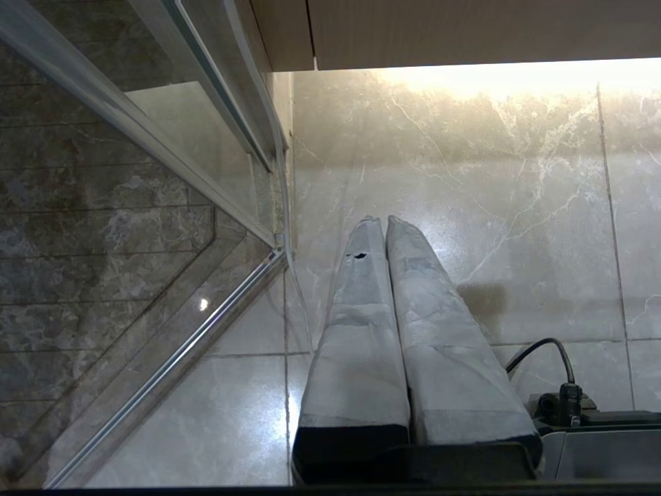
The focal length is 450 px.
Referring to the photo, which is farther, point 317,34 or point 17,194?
point 17,194

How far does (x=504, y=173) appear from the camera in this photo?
0.815 meters

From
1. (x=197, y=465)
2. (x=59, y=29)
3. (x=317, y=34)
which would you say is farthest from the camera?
(x=197, y=465)

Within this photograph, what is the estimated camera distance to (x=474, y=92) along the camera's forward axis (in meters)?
0.839

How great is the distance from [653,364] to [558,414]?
12.42 inches

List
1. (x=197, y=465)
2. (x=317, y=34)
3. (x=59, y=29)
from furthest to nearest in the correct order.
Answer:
1. (x=197, y=465)
2. (x=317, y=34)
3. (x=59, y=29)

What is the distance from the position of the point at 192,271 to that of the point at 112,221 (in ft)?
0.547

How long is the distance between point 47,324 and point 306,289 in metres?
0.443

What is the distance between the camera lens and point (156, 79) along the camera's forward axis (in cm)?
29.4

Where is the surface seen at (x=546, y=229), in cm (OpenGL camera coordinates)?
(38.6, 3.4, -79.8)

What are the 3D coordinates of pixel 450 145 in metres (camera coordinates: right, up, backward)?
(0.220, 0.188, -0.826)

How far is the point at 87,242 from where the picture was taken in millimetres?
799

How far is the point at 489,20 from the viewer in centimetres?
53.3

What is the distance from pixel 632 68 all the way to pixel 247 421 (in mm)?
900

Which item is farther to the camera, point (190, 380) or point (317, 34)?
point (190, 380)

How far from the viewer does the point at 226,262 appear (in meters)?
0.801

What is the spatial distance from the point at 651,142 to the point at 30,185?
3.692 feet

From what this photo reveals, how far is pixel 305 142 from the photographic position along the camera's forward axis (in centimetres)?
83.7

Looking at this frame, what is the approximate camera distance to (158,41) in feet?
0.962

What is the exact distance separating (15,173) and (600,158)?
1.057 meters

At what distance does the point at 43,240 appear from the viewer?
802 mm

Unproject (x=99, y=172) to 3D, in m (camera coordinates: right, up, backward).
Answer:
(-0.412, 0.134, -0.819)
